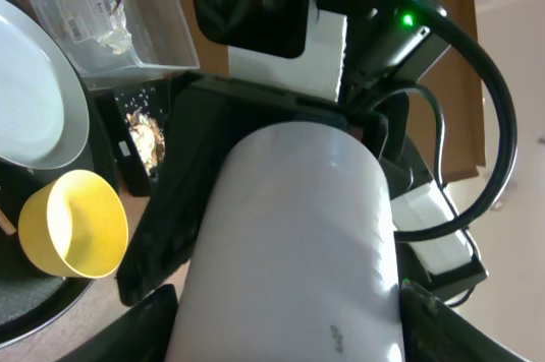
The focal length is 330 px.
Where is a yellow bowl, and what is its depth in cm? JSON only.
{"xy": [72, 225], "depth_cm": 38.8}
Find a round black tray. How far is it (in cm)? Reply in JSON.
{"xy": [25, 298], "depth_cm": 31.3}
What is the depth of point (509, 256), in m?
2.670
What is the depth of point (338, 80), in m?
0.139
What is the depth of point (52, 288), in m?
0.343
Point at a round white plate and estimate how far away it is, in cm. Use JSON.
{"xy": [25, 107], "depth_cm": 36.5}
